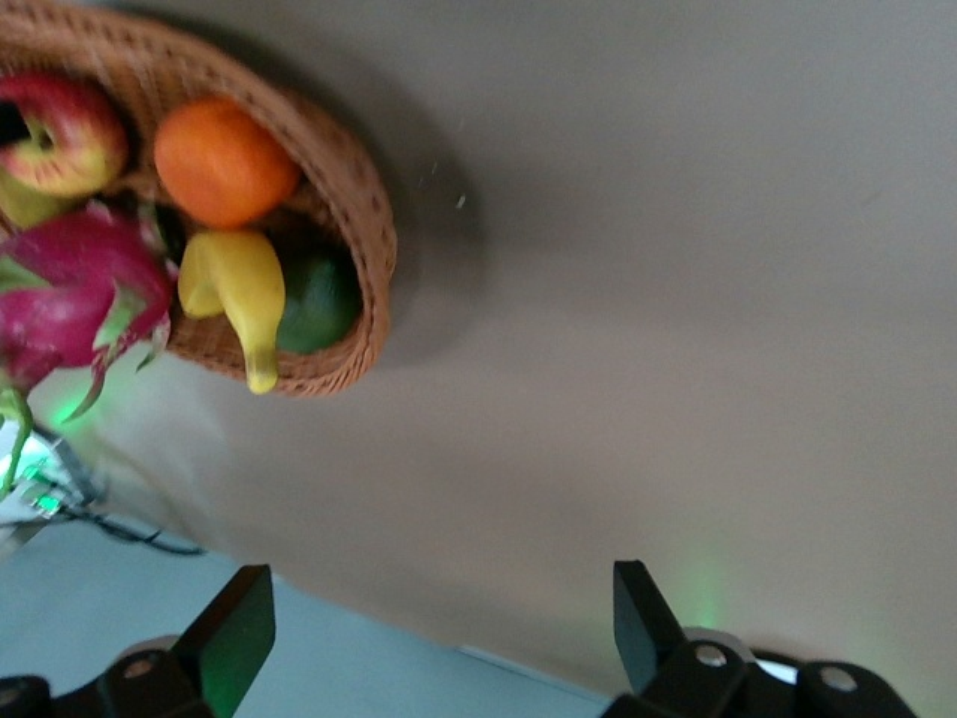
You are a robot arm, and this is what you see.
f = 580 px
Input: The banana at pixel [231, 272]: how far in front of the fingers, along the direction the hand points in cm? Format: JSON
Output: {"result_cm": 16.5}
Input: Along the gripper's pointing direction, would the apple at pixel [75, 153] lie beyond a 40cm advance? Format: JSON
Output: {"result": false}
Input: Tell me whether the banana at pixel [231, 272] is above or below the gripper axis in the wrist view, and how far. [cm] Format: JSON Count up as positive.
Output: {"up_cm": 9.0}
Input: Compute the distance along the gripper's forward axis from the finger tips to the orange. [cm] Format: JSON
Output: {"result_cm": 15.8}
Input: gripper cam: up or down to line up with the orange? Format: JSON
Output: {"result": "up"}
